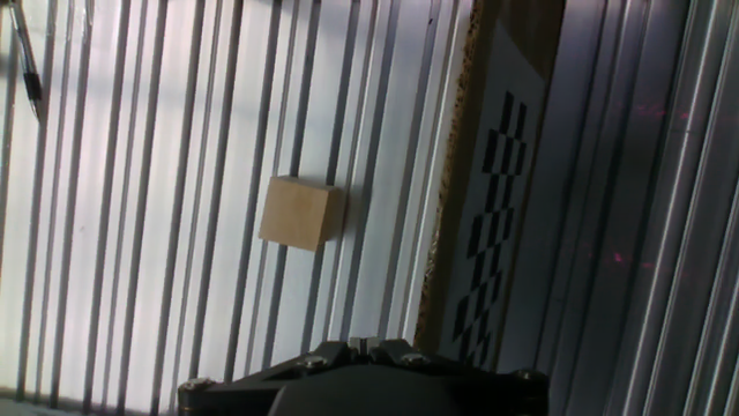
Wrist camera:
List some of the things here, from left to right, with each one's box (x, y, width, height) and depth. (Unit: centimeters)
1. black pen: [8, 0, 35, 119]; 55.9 cm
2. cardboard box: [260, 177, 83, 74]; 49.3 cm
3. cardboard box: [415, 0, 150, 370]; 34.8 cm

